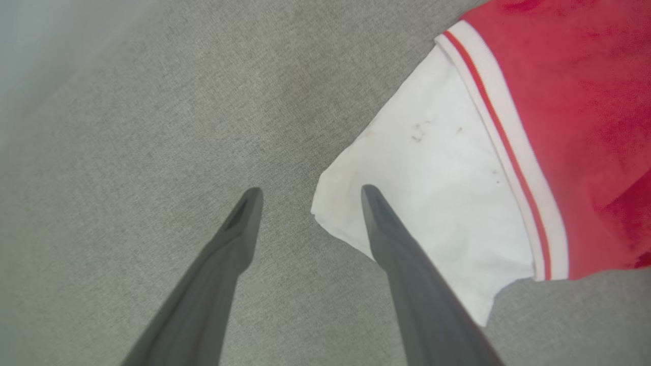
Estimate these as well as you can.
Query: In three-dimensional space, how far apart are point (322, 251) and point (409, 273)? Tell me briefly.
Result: Close to 3.9 inches.
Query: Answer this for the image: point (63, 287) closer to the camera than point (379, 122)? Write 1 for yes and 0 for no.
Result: 0
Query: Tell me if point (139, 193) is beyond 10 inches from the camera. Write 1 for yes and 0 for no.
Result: 0
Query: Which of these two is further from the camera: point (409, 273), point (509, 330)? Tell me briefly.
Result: Point (509, 330) sits farther back.
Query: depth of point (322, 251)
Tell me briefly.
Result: 6.3 inches from the camera.
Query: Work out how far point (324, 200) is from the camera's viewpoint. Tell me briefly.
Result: It's about 6.3 inches away.
